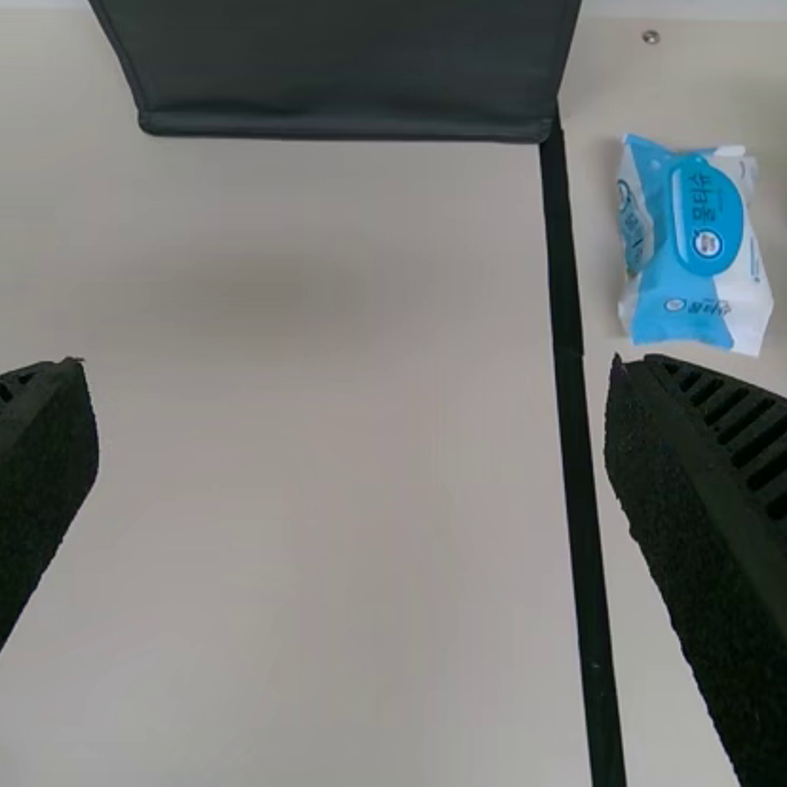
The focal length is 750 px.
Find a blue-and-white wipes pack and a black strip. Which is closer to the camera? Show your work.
Blue-and-white wipes pack: pixel (696, 274), depth ≈ 44.0 cm
Black strip: pixel (557, 179), depth ≈ 53.1 cm
Compare the depths: 44.0 < 53.1
Answer: blue-and-white wipes pack
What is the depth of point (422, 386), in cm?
46.3
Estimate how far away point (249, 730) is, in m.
0.38
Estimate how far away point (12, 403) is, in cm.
9.7
